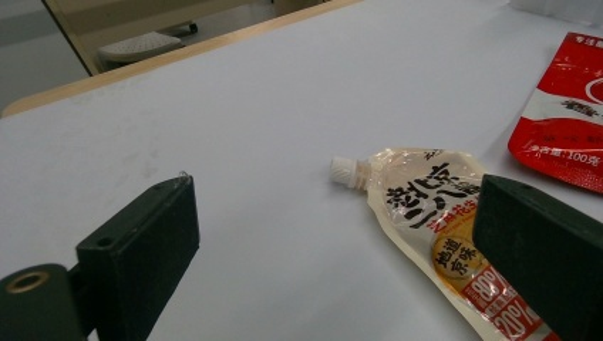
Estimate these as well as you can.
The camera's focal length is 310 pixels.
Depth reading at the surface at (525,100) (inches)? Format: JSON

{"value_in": 10.8}

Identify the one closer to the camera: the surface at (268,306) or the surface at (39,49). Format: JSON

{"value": "surface at (268,306)"}

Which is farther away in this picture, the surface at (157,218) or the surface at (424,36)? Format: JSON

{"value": "surface at (424,36)"}

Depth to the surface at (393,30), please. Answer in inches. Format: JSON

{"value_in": 15.7}

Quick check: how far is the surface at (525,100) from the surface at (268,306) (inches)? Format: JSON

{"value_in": 11.0}

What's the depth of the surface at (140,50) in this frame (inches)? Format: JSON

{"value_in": 63.2}

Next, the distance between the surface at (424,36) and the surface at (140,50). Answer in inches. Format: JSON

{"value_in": 64.9}

